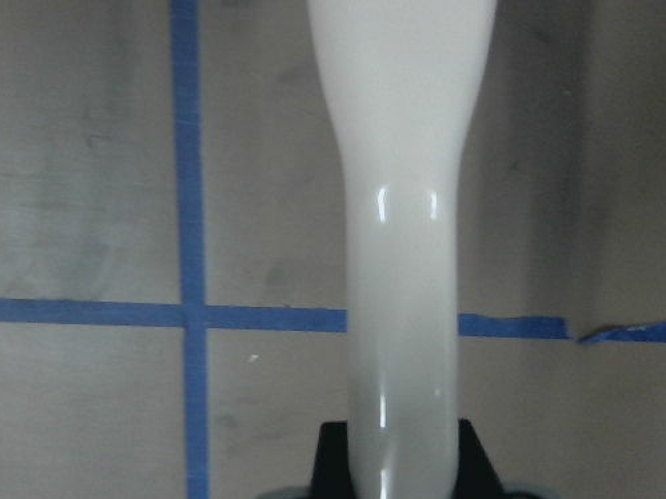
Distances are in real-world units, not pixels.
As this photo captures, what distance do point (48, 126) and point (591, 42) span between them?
20.4 cm

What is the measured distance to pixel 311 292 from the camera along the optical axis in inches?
9.87

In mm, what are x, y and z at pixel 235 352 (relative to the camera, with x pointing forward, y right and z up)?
(258, -40, -43)

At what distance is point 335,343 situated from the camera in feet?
0.845

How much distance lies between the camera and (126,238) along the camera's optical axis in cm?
24.3

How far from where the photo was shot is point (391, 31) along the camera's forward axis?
4.99 inches

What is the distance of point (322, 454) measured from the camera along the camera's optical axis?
0.140m

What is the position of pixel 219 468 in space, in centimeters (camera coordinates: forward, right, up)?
(27.4, -4.9, -9.6)

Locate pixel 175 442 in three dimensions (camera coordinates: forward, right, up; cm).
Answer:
(27.0, -6.7, -8.3)

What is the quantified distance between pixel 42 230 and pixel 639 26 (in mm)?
239

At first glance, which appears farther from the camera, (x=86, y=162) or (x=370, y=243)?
(x=86, y=162)

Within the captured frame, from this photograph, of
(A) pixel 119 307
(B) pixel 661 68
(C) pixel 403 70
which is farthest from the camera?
(A) pixel 119 307

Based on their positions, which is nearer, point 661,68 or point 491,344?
point 661,68

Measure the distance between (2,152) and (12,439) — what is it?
0.403 feet

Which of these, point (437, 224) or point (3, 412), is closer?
point (437, 224)

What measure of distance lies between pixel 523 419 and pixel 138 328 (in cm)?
16.8

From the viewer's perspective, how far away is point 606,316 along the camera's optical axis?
255mm

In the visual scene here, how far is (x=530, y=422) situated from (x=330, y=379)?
90 mm

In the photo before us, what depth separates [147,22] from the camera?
0.220 metres

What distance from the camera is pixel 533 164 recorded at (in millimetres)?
236

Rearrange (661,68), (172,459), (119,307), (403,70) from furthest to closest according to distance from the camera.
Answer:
(172,459)
(119,307)
(661,68)
(403,70)

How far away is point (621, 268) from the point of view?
0.249m

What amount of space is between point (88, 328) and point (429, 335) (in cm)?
17.3
